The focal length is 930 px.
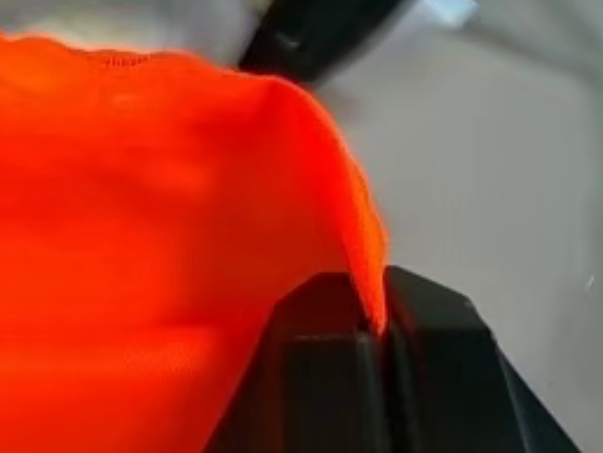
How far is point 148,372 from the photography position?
4.20 inches

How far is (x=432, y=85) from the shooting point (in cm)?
20.5

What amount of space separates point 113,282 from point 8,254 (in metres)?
0.014

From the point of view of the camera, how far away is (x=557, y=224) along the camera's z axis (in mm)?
199

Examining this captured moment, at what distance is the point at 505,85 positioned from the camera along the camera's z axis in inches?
8.41

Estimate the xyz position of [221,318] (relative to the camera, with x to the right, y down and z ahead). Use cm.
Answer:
(-0.9, 1.1, 10.7)

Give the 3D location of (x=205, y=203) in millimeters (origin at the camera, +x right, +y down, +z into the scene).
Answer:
(-11, -3, 109)

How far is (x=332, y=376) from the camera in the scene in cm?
7.1

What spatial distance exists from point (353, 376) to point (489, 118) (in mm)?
146

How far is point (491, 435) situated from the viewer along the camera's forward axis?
0.215 ft

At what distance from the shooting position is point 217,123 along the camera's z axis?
11.0 cm

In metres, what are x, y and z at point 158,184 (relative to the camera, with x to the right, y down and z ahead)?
(-0.017, -0.005, 0.111)

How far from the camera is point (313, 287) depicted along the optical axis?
0.284ft

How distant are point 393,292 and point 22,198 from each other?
0.173 feet

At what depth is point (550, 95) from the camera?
8.53 inches
